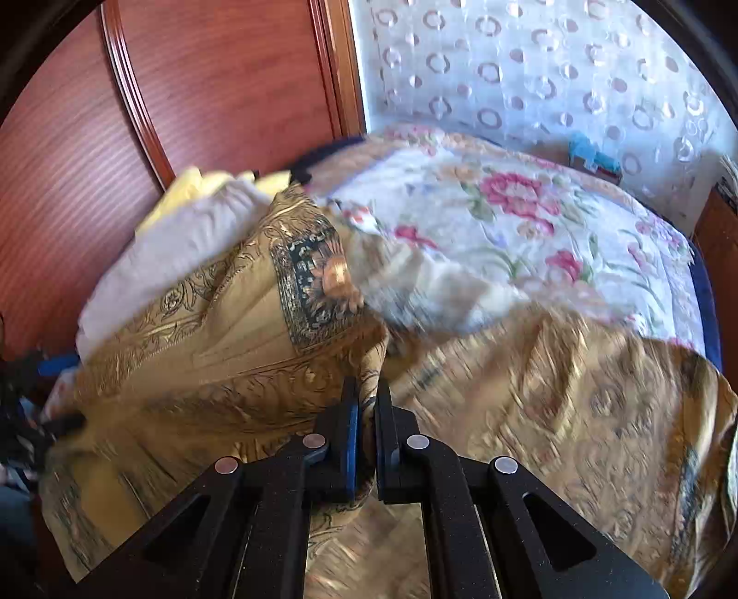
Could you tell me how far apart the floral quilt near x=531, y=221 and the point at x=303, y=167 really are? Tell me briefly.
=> Best guess: 0.663 meters.
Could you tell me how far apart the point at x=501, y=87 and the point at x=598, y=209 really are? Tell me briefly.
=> Best guess: 1.085 meters.
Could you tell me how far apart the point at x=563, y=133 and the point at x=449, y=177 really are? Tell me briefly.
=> Best guess: 1.123 meters.
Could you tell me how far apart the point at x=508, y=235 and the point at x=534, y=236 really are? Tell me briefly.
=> Best guess: 0.068 meters.
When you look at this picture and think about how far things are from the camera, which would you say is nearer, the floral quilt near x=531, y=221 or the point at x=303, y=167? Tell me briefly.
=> The floral quilt near x=531, y=221.
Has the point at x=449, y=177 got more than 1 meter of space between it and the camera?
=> No.
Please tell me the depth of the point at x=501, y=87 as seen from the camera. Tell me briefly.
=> The depth is 1.107 meters.
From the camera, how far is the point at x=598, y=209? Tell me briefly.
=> It's roughly 0.616 meters from the lens.
